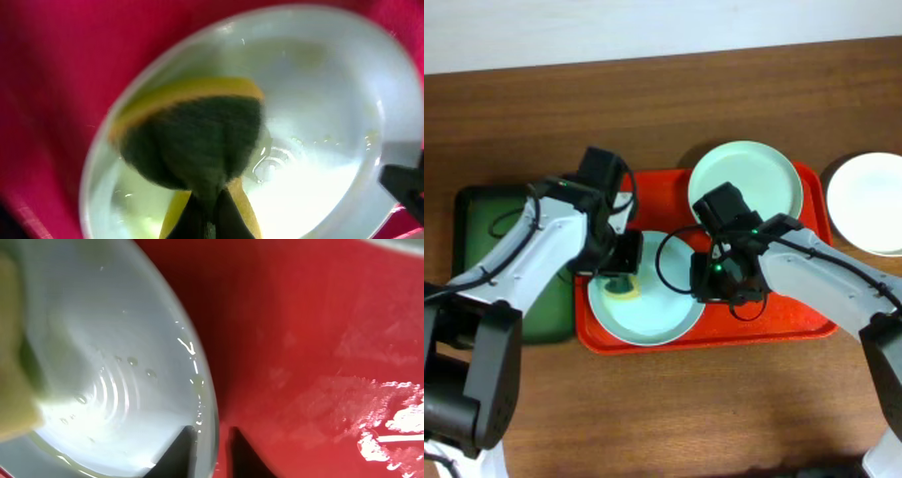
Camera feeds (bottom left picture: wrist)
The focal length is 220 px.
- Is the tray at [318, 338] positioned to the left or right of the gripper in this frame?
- right
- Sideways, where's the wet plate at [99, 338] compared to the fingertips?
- left 56 mm
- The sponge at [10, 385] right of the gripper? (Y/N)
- N
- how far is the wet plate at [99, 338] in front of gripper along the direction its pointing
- about 30 mm
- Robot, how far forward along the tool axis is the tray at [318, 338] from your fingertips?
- about 6 mm
